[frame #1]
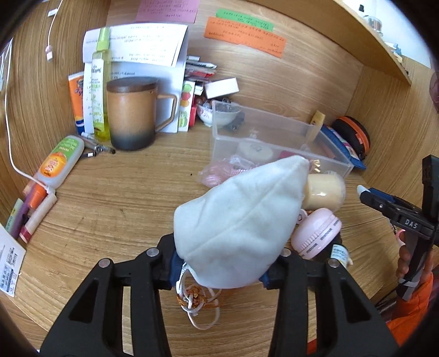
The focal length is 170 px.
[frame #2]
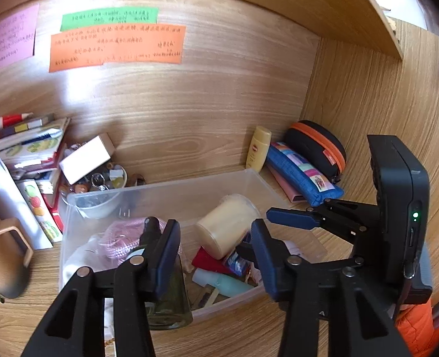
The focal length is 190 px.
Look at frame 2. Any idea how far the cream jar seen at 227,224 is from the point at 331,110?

About 34.8 centimeters.

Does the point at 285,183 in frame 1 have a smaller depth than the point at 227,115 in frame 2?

Yes.

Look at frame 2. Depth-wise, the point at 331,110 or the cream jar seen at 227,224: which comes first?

The cream jar seen at 227,224.

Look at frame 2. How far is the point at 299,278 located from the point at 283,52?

About 40.2 centimeters.

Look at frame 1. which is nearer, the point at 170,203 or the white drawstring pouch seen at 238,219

The white drawstring pouch seen at 238,219.

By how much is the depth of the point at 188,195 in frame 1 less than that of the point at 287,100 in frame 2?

17.7 centimeters.

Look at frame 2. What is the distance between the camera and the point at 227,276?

About 19.7 centimeters.

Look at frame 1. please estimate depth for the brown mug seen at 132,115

About 21.7 centimeters.

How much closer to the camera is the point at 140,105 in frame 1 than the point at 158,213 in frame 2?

3.8 centimeters.

